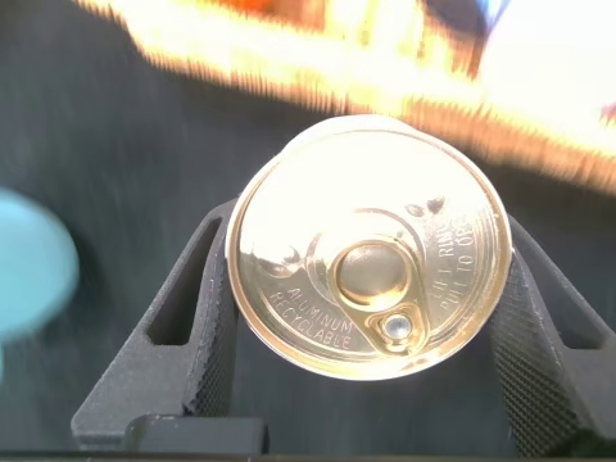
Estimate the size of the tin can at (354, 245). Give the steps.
Actual span: about 6.3 cm
Opposite edges: (244, 190), (491, 314)
Span in the image = sqrt((491 - 244)^2 + (314 - 190)^2) = 276 px
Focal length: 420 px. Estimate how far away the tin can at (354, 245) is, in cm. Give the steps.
Distance = focal length * actual span / span in the image = 420 * 6.3 / 276 = 9.6 cm
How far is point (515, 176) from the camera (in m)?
0.23
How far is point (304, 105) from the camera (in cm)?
23.1
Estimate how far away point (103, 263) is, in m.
0.24
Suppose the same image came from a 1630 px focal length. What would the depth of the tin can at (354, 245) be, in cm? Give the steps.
Distance = focal length * actual span / span in the image = 1630 * 6.3 / 276 = 37.2 cm
